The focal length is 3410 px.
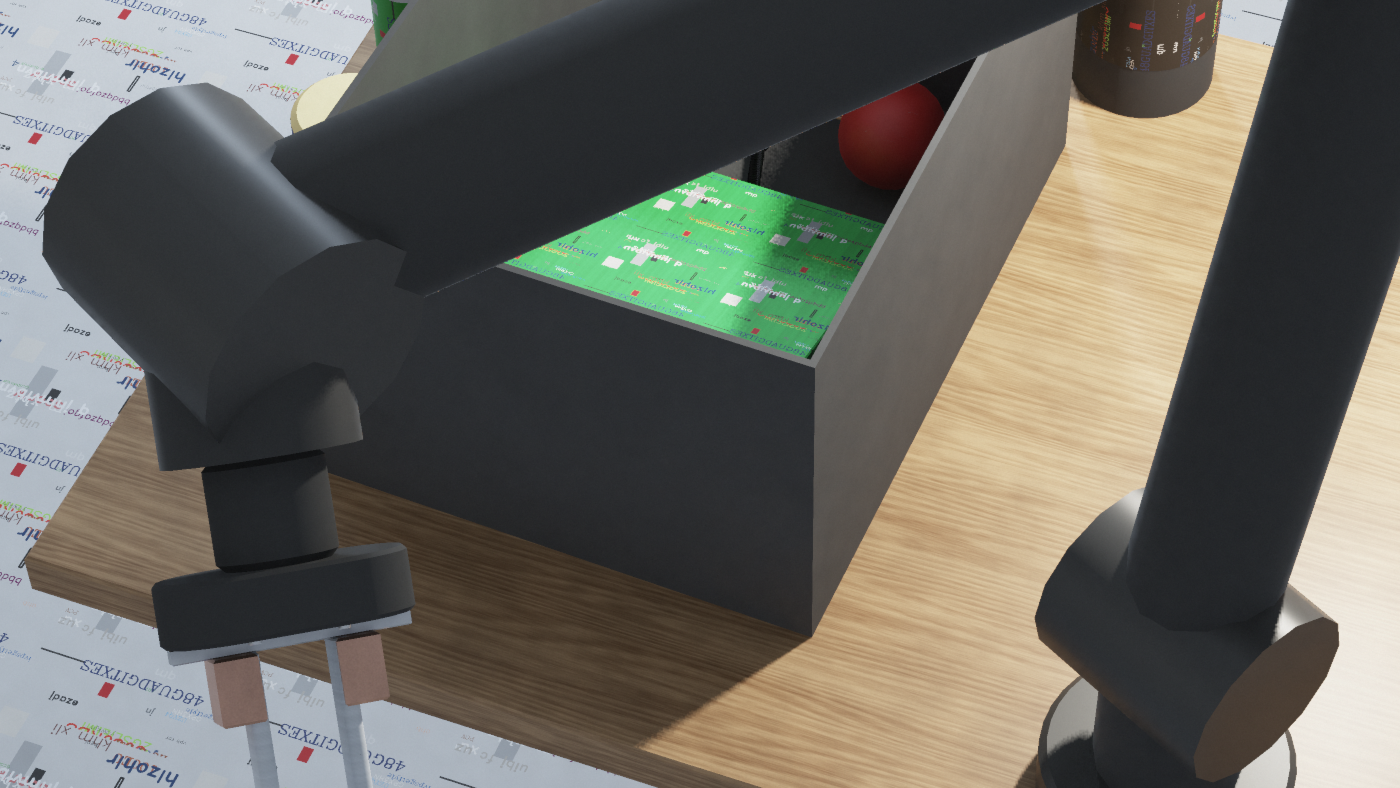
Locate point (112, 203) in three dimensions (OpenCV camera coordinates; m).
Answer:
(-0.216, -0.070, 1.253)

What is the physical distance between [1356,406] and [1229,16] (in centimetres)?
123.8

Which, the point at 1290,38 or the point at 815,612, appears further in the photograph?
the point at 815,612

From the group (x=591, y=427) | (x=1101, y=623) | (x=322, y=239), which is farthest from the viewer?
(x=591, y=427)

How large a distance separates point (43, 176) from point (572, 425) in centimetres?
134.3

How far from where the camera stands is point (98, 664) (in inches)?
104.55

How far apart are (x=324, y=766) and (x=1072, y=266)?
856 mm

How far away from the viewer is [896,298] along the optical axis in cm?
177.3

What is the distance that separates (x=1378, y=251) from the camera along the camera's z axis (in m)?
1.447

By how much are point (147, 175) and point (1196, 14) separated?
924 mm

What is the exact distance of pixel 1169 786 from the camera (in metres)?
1.689

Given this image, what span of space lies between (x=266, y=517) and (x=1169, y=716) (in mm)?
525

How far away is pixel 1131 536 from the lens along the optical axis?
63.88 inches

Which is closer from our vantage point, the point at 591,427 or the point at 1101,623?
the point at 1101,623

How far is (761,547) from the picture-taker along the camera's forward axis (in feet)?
5.856

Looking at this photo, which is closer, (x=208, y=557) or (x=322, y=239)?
(x=322, y=239)

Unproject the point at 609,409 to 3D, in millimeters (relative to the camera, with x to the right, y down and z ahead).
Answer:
(-46, 8, 1752)

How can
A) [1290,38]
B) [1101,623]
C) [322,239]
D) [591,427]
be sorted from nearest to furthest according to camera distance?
1. [322,239]
2. [1290,38]
3. [1101,623]
4. [591,427]

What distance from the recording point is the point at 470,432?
1.819 meters

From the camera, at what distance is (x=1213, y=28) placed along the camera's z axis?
6.707ft

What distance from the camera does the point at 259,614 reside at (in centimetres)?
125.5

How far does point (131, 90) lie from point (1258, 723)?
168.6 centimetres

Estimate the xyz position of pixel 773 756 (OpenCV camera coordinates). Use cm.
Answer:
(3.8, 18.9, 177.6)
